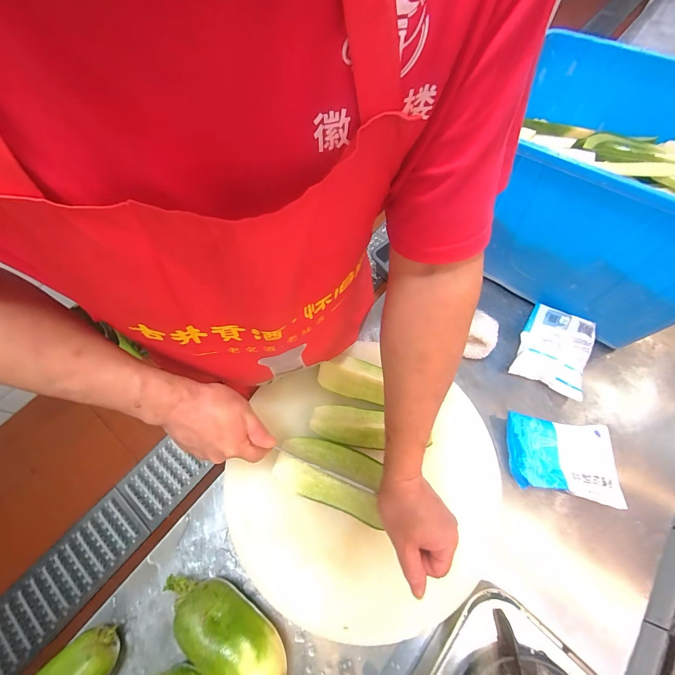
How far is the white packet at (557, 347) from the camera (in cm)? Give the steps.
Endpoints: (519, 336), (588, 361)
True size ≈ 13.7 cm
Size in pixels = √((588 − 519)² + (361 − 336)²) = 73 px
Focal length ≈ 310 px
Depth = focal length × true size / size in pixels = 310 × 13.7 / 73 = 58.2 cm
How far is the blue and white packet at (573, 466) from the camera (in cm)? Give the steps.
Endpoints: (508, 412), (626, 508)
True size ≈ 25.1 cm
Size in pixels = √((626 − 508)² + (508 − 412)²) = 152 px
Depth = focal length × true size / size in pixels = 310 × 25.1 / 152 = 51.2 cm
